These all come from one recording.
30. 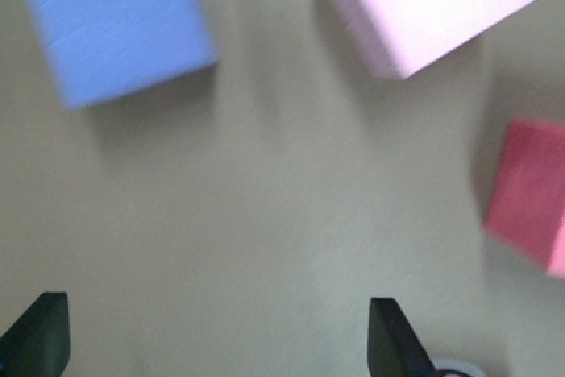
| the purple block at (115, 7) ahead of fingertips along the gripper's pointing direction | 3.9 centimeters |
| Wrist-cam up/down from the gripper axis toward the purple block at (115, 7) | Up |
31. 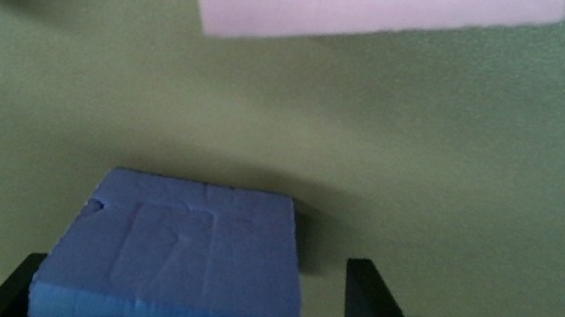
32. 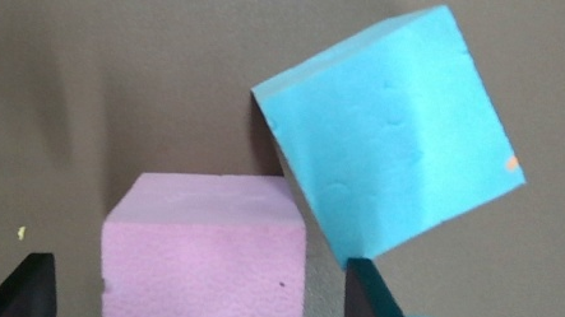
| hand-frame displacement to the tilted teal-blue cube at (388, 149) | 5.6 centimeters to the right, then 4.8 centimeters up, then 1.5 centimeters back |
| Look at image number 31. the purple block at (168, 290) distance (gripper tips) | 5.8 centimeters |
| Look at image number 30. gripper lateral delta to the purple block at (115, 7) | 4.2 centimeters to the left |
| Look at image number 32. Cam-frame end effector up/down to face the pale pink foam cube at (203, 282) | Up |
